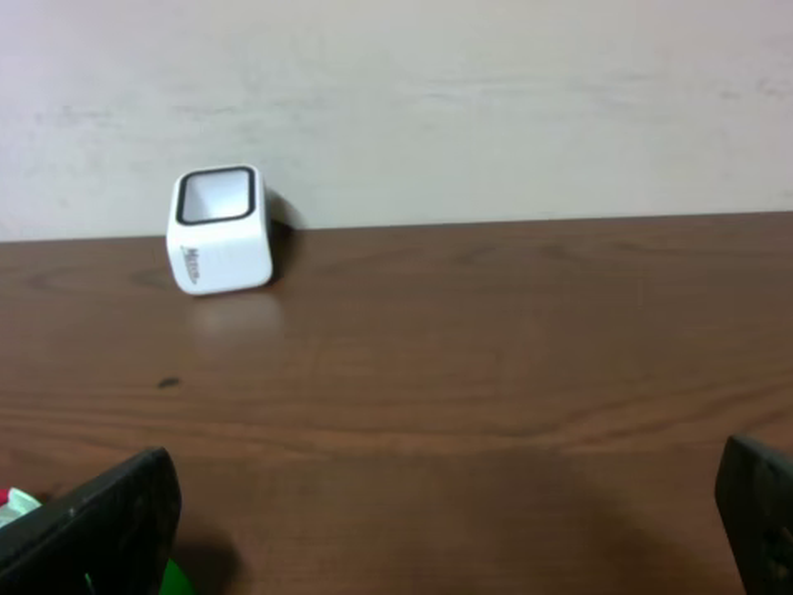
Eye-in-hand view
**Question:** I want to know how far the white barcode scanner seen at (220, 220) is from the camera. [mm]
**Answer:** 481 millimeters from the camera.

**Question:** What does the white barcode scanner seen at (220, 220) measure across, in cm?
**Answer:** It's about 8.8 centimeters across.

